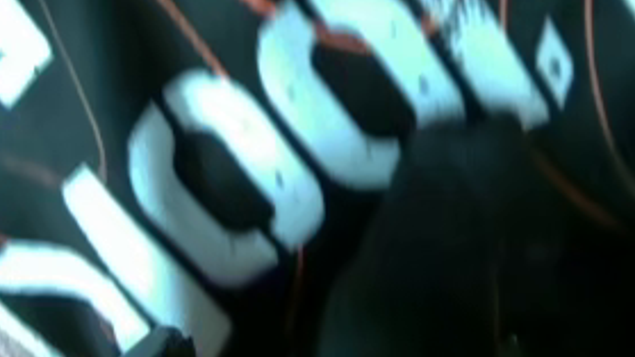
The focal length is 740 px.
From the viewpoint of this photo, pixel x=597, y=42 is 9.2 cm away.
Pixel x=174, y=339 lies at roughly 9.4 cm from the camera.
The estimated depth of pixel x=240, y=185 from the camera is 10.2 cm.
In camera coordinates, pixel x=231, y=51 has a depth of 9.7 cm.
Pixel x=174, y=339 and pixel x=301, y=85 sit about 3.6 cm from each other.
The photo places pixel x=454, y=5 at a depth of 9.1 cm.
